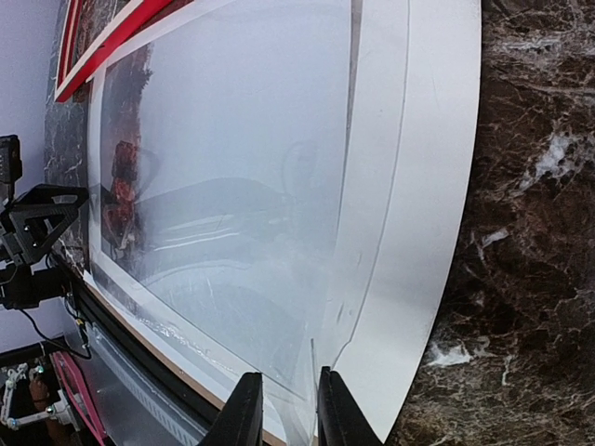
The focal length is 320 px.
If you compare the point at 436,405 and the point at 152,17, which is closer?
the point at 436,405

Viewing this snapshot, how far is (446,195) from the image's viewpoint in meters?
0.111

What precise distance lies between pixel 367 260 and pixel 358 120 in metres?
0.060

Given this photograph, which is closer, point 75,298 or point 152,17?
point 152,17

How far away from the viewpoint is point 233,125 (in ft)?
0.571

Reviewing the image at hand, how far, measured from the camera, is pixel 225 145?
0.180m

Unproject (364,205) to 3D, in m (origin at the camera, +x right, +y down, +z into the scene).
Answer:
(0.032, -0.007, 0.132)

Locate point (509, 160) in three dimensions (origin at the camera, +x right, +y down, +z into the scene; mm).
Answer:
(80, -23, 96)

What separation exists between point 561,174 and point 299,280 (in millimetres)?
127

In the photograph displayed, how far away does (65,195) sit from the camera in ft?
1.100

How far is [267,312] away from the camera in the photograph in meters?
0.177

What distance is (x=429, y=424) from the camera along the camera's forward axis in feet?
0.407

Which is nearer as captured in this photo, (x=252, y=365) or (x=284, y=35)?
(x=284, y=35)

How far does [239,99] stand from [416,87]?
9.9 cm

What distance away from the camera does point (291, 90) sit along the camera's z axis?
0.147m

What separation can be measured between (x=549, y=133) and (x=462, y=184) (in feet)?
0.132

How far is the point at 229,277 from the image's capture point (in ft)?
0.638

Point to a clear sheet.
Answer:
(260, 232)
